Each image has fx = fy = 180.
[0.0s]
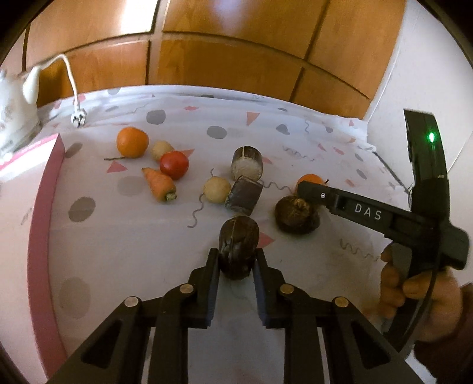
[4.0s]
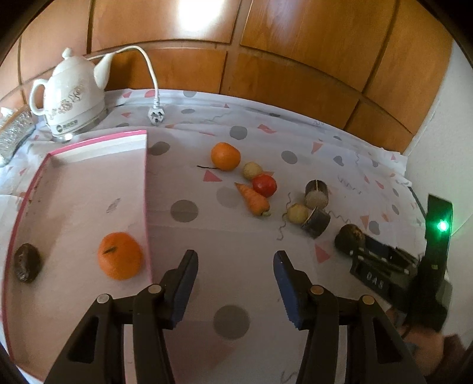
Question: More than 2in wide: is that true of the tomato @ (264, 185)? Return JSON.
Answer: {"answer": false}

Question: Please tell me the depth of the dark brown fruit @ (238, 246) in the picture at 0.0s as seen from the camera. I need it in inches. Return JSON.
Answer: {"answer_in": 4.0}

